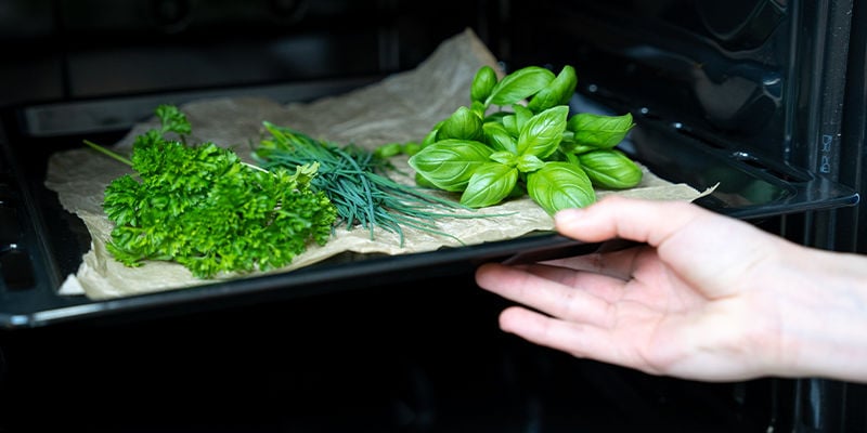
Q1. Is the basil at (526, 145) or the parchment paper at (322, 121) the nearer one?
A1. The basil, by the look of it.

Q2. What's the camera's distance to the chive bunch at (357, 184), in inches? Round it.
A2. Roughly 29 inches from the viewpoint.

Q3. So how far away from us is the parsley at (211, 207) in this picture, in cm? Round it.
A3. Roughly 64 centimeters.

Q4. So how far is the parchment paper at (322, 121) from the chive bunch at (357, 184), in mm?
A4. About 171 millimeters.

